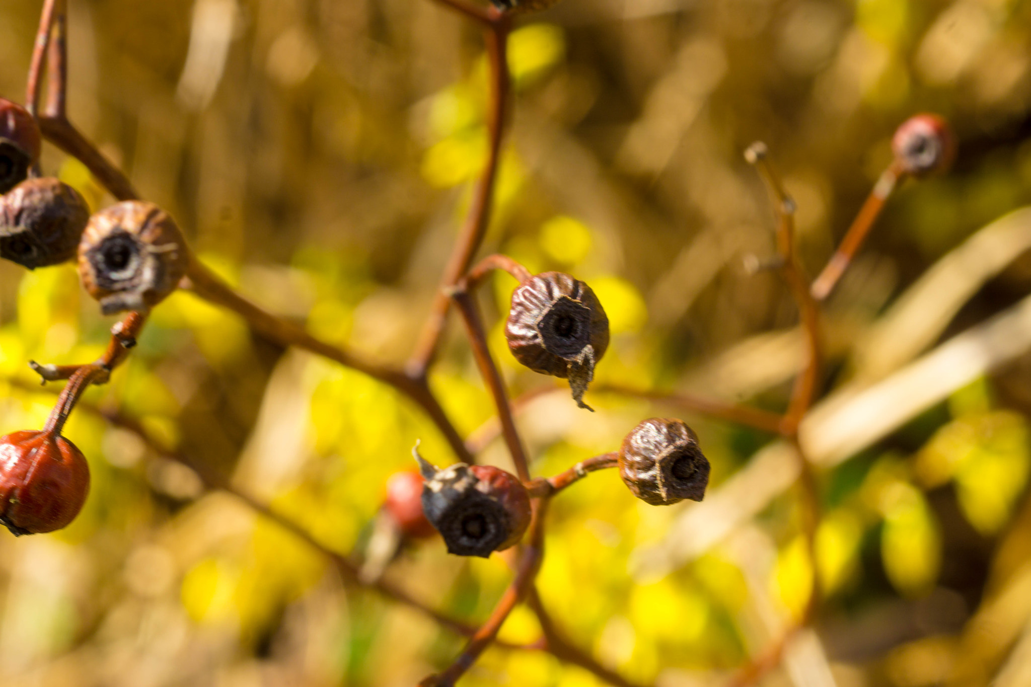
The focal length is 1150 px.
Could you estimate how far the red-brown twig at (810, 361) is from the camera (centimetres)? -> 13.2 centimeters.
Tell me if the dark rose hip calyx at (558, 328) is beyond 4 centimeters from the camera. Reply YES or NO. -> YES.
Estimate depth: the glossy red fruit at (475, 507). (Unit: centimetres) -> 8.7 centimeters.
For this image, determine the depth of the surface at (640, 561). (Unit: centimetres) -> 17.3 centimeters.
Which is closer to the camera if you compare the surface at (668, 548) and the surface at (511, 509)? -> The surface at (511, 509).
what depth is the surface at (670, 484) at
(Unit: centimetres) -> 8.6 centimeters.
